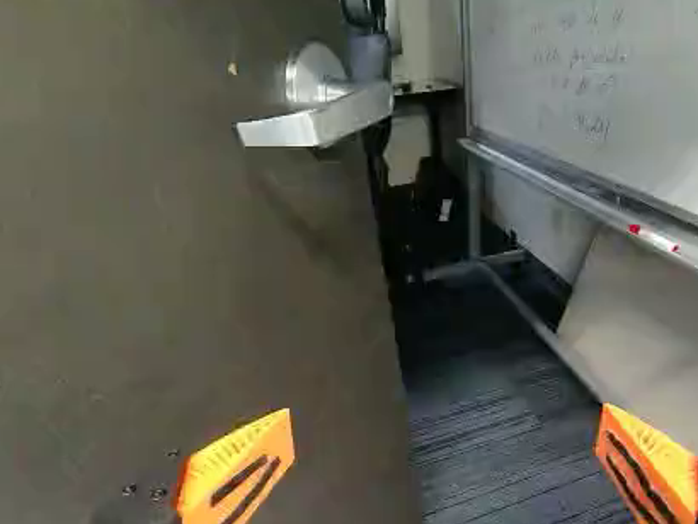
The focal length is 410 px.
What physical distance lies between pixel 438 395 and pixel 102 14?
1315 mm

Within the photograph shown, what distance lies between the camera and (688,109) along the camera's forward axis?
0.67 meters

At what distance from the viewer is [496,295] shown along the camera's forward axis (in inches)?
71.28

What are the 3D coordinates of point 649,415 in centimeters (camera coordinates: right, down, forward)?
(85.9, 43.8, 97.5)

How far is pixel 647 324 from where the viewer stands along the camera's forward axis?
39.08 inches

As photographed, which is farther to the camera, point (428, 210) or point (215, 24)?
point (428, 210)

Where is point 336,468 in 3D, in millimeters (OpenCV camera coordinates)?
(-18, 251, 476)

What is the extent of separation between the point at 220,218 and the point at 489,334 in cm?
146.6

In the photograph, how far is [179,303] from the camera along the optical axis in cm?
29.9

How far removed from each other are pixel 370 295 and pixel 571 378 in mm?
1127

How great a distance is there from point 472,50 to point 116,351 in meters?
1.60

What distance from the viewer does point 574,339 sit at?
1331 mm

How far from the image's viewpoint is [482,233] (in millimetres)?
2297

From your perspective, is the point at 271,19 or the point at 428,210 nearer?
the point at 271,19

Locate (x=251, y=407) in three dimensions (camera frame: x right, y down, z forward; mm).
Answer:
(-82, 125, 355)

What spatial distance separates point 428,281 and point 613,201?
1.17 m

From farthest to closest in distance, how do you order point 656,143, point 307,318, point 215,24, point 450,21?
point 450,21, point 656,143, point 307,318, point 215,24

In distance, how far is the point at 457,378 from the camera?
1406 millimetres

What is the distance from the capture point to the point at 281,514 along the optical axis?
0.39 metres

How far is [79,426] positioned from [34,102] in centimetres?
16.3

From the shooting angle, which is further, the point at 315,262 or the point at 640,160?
the point at 640,160

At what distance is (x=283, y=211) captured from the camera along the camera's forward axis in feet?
1.26

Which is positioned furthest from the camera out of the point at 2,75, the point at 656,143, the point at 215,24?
the point at 656,143
